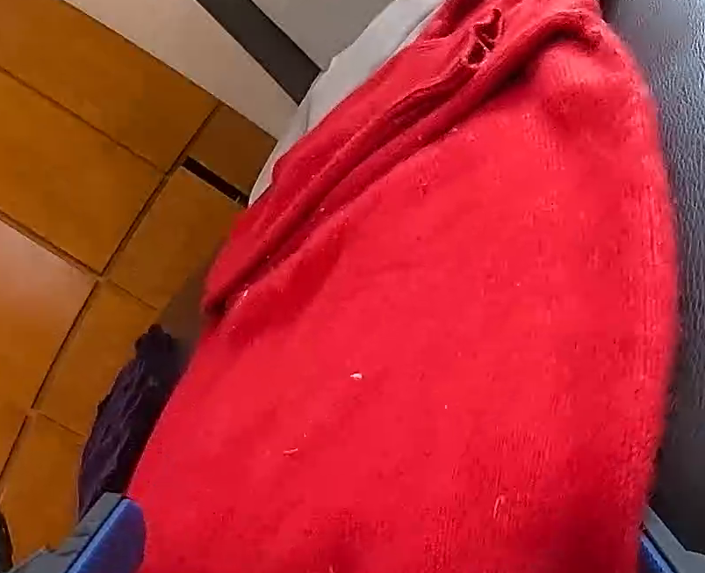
Point x=26, y=72 or point x=632, y=293: which one is nearer the camera?
point x=632, y=293
In terms of distance from the camera, by what margin does point x=59, y=308 exceed point x=610, y=27, in centimetres? Digits only.
94.5
Quick one: depth of point x=327, y=121, in centimetres? Digits only.
44.6
I'd like to know the distance between point x=632, y=293 and point x=610, y=27. Use centimetres. Digits only.
17.5
